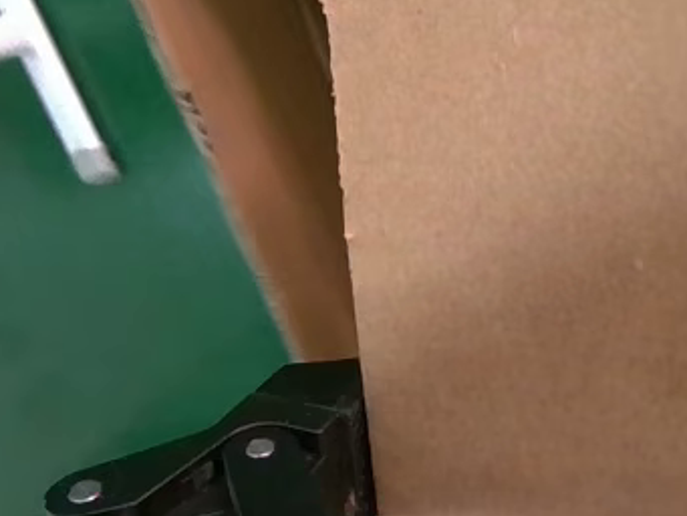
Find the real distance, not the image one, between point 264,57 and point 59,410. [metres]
1.57 metres

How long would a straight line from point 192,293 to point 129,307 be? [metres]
0.14 metres

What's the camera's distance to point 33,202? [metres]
1.68 metres

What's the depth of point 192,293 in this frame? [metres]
1.64 metres

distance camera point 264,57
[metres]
0.48 metres

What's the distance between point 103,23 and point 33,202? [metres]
0.39 metres

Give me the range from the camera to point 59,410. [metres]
1.89 metres

